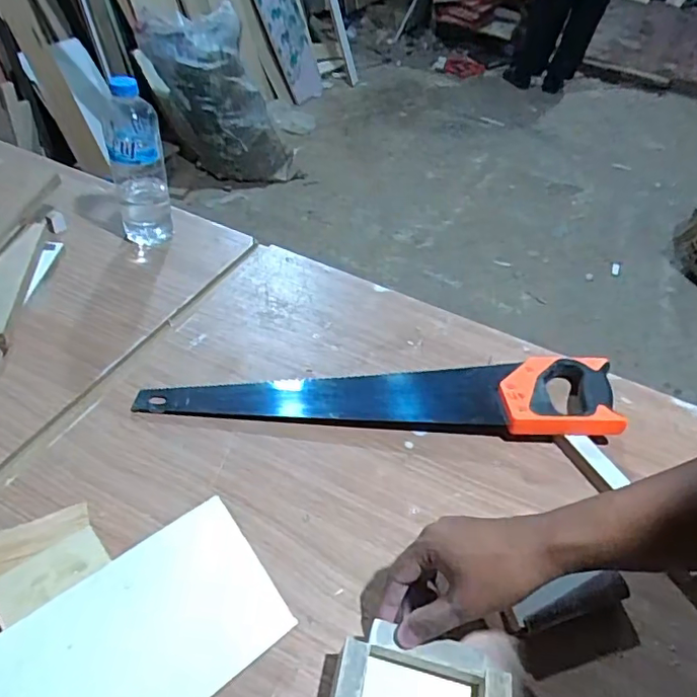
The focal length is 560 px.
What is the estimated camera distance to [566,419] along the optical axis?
586 millimetres

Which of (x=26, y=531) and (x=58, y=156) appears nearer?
(x=26, y=531)

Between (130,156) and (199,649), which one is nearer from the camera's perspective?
(199,649)

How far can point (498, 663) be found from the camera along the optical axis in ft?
1.453

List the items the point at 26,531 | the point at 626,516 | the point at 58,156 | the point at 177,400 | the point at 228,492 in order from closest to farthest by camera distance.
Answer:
the point at 626,516 → the point at 26,531 → the point at 228,492 → the point at 177,400 → the point at 58,156

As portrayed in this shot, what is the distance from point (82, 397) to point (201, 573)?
0.261m

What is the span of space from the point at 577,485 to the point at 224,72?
229.0 cm

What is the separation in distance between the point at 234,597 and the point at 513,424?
1.051 ft

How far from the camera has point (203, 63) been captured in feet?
7.489

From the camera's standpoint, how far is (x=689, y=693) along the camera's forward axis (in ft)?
1.469

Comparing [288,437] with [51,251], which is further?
[51,251]

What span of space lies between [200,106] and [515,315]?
1.517 metres

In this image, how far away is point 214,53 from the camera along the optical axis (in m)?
2.269

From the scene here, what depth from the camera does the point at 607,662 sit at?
456 millimetres

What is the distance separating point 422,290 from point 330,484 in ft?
5.180

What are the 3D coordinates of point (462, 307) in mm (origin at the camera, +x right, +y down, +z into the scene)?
(410, -148, 2027)

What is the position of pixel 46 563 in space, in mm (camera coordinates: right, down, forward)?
(-229, 163, 426)

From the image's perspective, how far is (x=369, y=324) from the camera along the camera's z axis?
0.717 m

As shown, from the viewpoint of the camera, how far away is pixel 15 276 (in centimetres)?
69.2

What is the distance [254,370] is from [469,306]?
150.7cm

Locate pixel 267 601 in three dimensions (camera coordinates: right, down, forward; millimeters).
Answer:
(-63, 197, 439)

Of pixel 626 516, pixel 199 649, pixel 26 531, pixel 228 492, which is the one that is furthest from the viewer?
pixel 228 492

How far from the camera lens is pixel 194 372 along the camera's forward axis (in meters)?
0.634
